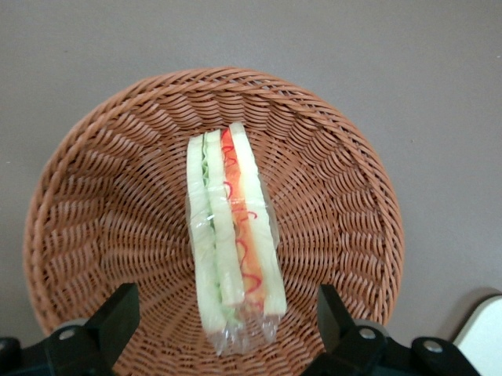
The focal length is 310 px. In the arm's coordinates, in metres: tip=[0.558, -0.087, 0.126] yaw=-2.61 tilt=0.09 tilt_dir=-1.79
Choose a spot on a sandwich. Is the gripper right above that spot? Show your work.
Sandwich: at (231, 239)
Going straight down, the gripper lands at: (230, 289)
Error right in the image ≈ 0.001 m
Error up in the image ≈ 0.023 m
Image right, in the arm's axes = (cos(yaw), sin(yaw)) = (cos(-2.61), sin(-2.61)) = (-0.862, -0.507)
Image up, in the arm's axes = (-sin(yaw), cos(yaw)) = (0.507, -0.862)
Move = error right × image right + error up × image up = 0.001 × (-0.862, -0.507) + 0.023 × (0.507, -0.862) = (0.011, -0.020) m
New position = tip + move = (0.558, -0.087) + (0.011, -0.020) = (0.569, -0.107) m
Distance to move = √(0.011² + (-0.020)²) = 0.023 m
Lined up (within 0.02 m)? 0.023 ≥ 0.02, so no
